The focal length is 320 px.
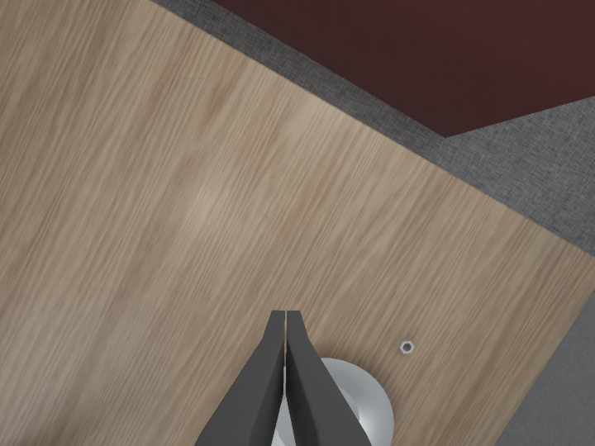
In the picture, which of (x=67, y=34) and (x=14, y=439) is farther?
(x=14, y=439)

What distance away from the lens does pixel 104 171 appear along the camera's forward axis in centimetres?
35.7

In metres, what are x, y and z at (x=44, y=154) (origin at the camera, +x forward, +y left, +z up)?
(0.352, 0.281, 0.076)

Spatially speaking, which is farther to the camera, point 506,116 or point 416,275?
point 506,116

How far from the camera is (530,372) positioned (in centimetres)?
41.1

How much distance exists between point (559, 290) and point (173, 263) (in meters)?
0.477

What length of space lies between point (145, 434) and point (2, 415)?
0.562 ft

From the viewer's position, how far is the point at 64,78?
0.344m

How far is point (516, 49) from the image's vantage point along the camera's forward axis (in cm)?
56.6

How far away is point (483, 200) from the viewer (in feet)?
1.248

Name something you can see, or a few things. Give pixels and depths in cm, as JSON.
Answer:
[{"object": "nut", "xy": [408, 348], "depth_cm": 39.5}]

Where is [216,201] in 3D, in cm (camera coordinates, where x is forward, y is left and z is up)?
(36.7, 9.4, 2.5)

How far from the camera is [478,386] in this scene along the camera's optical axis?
1.347 feet

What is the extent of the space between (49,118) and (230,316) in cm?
30.0

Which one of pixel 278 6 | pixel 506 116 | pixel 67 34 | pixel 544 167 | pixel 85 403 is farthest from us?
pixel 544 167

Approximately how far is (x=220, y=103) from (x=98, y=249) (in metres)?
0.219

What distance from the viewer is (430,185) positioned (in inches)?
14.78

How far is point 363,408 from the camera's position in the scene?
1.311ft
